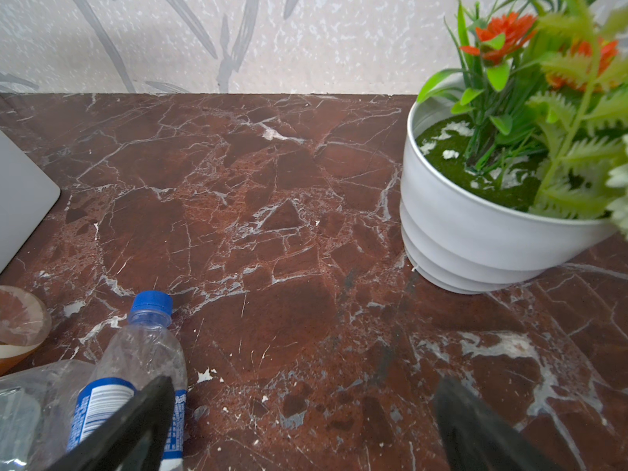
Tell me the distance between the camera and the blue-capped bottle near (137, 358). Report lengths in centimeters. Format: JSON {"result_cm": 17.4}
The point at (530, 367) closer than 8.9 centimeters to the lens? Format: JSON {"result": false}
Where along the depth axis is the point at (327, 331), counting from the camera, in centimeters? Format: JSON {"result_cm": 21.7}
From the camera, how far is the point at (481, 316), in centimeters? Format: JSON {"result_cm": 21.7}
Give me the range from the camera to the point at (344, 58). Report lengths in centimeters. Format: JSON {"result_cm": 40.2}
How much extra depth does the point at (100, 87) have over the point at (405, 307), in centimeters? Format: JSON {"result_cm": 29.0}
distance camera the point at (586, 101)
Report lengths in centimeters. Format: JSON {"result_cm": 11.1}
